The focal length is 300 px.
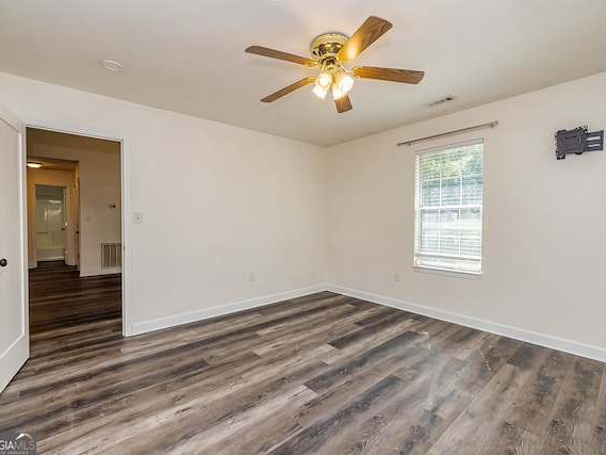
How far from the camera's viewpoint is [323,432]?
1787 millimetres

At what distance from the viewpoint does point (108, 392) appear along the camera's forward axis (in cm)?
221

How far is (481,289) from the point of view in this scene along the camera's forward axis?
3.37 meters

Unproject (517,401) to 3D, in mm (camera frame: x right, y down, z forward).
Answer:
(1495, 1211, 2060)

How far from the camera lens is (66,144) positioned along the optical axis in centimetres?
606

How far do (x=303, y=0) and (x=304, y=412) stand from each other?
2.52 meters

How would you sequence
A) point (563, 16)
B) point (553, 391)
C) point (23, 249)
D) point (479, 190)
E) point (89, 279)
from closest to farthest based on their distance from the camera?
point (563, 16) → point (553, 391) → point (23, 249) → point (479, 190) → point (89, 279)

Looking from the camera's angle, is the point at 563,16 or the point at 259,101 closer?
the point at 563,16

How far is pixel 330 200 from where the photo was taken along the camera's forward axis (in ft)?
17.2

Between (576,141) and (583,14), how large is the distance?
1.28 m

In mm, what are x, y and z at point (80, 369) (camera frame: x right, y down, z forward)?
(-1854, 1182, 2554)

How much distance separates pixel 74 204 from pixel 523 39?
31.2 ft

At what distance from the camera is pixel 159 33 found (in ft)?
6.76

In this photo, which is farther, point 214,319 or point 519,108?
point 214,319

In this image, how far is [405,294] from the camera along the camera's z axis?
4.12 m

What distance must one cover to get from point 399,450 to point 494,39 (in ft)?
8.89

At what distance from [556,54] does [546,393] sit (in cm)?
255

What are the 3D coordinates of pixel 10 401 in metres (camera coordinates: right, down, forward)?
(-1.98, 1.18, 2.09)

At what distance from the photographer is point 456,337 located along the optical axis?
10.4 feet

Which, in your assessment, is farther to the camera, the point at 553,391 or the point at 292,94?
the point at 292,94

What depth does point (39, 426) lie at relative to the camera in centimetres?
184

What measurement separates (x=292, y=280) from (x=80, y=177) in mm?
5282

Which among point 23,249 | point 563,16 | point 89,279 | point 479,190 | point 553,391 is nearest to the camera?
point 563,16
